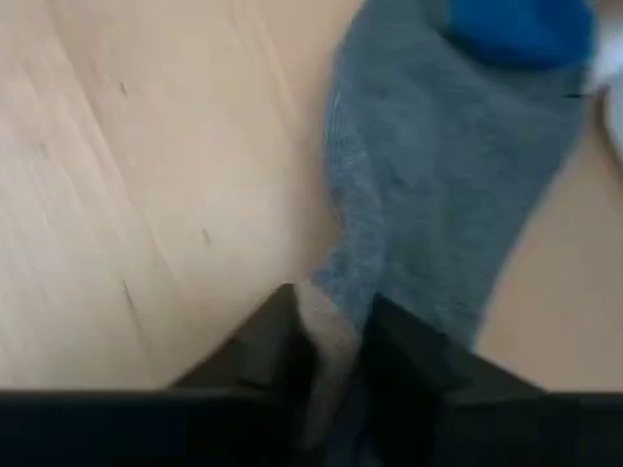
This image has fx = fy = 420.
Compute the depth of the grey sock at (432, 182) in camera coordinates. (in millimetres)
It's roughly 121 mm from the lens.
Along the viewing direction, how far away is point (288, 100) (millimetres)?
About 125 mm.
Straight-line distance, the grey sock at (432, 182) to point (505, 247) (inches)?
Estimated: 1.2 in.
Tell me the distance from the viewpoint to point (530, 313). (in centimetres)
Estimated at 13.2 cm.
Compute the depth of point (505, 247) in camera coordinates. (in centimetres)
That's 12.6 cm.
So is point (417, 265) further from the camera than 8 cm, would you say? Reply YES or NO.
YES.
